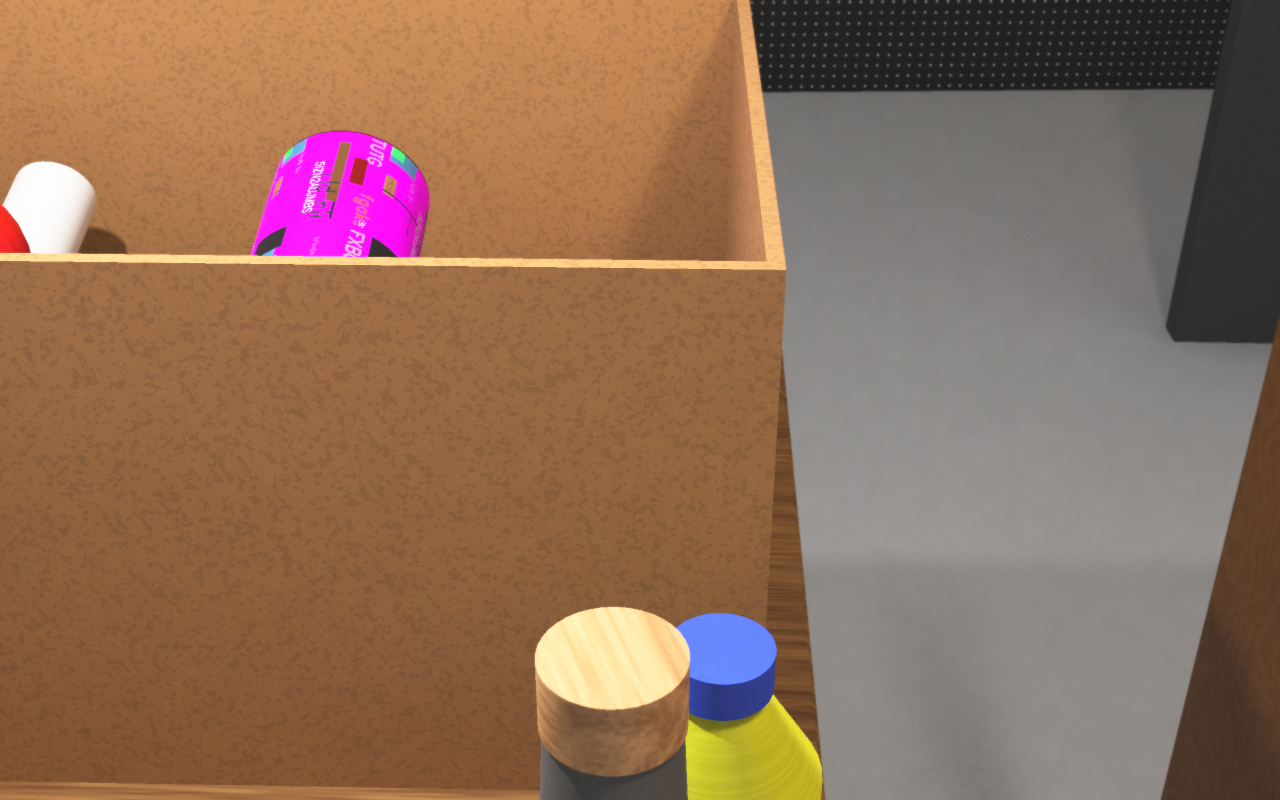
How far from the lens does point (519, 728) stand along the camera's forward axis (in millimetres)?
564

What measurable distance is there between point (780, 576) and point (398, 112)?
0.959 feet

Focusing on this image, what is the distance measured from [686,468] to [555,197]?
11.93 inches

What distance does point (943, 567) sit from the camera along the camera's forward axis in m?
1.969

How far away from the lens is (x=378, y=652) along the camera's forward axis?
54.7 cm

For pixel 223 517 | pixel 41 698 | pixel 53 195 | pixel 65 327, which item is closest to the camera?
pixel 65 327

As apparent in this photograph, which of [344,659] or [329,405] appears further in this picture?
[344,659]

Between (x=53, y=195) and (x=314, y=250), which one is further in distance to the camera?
(x=53, y=195)

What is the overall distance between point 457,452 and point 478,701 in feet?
0.354

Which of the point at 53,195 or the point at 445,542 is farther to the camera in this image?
the point at 53,195

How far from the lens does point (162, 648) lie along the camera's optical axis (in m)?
0.548

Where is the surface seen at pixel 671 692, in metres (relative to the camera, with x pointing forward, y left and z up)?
(0.287, -0.006, -0.055)

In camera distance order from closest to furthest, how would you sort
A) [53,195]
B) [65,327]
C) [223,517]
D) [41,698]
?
[65,327]
[223,517]
[41,698]
[53,195]

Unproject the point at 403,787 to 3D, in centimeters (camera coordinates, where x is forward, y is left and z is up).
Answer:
(58.1, 9.0, -14.7)

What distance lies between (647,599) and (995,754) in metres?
1.254

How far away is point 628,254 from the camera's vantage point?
0.789m

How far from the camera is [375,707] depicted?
560 millimetres

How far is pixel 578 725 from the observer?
287 millimetres

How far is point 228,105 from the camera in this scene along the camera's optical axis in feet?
2.466

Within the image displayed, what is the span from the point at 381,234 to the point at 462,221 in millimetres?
179

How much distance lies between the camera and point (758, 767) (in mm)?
421

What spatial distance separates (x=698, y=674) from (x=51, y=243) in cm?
43.4

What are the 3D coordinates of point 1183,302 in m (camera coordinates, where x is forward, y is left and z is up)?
(2.444, -0.867, 0.156)
